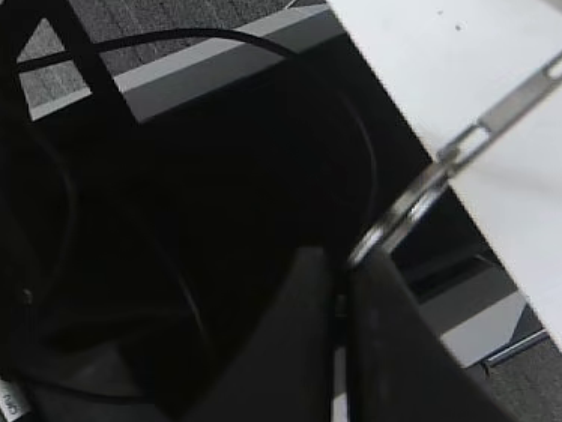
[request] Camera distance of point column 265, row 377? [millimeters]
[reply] 84 mm
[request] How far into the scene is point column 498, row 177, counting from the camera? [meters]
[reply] 0.249 m
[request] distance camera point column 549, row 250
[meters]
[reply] 0.245 m
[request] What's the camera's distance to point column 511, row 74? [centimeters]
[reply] 23.9 cm
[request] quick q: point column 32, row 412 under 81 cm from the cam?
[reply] yes
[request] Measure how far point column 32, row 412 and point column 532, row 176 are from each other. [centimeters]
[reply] 30.8 cm
